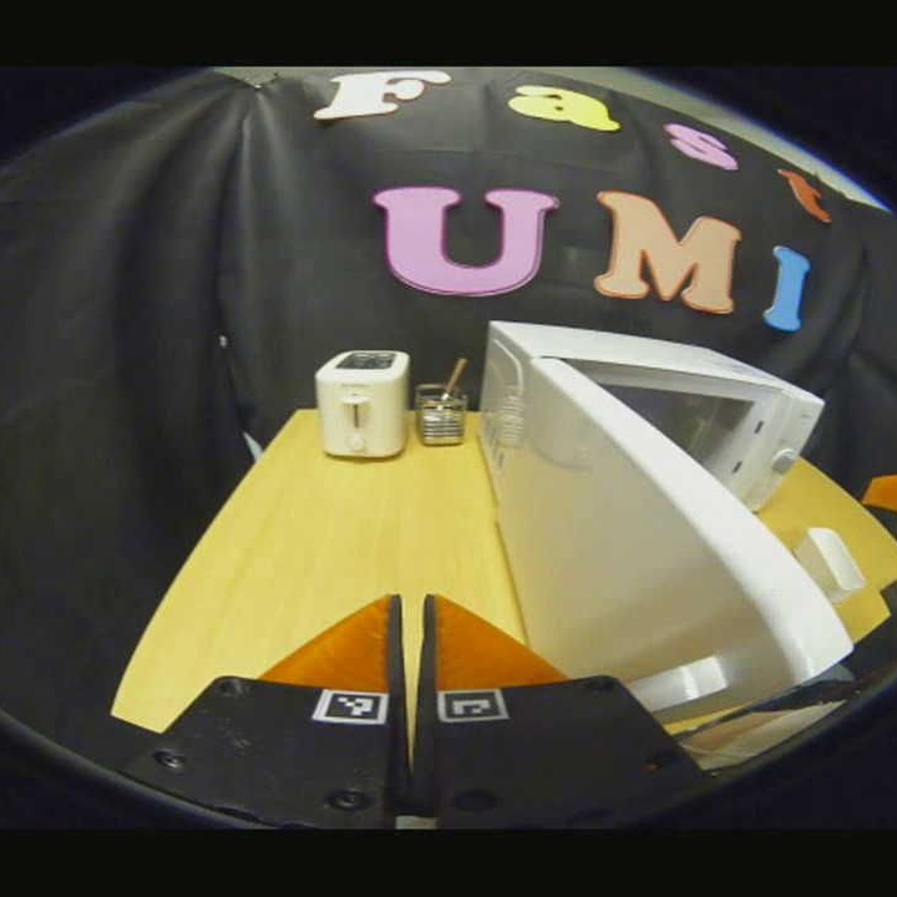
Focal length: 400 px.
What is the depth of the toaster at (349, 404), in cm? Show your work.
Real size ~ 12.9 cm
Opposite edges: (317, 404), (406, 404)
Size in pixels = 406 - 317 = 89 px
Distance = focal length * real size / size in pixels = 400 * 12.9 / 89 = 58.0 cm
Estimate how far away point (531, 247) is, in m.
0.600
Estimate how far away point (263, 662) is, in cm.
26.4
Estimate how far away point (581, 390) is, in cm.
25.8
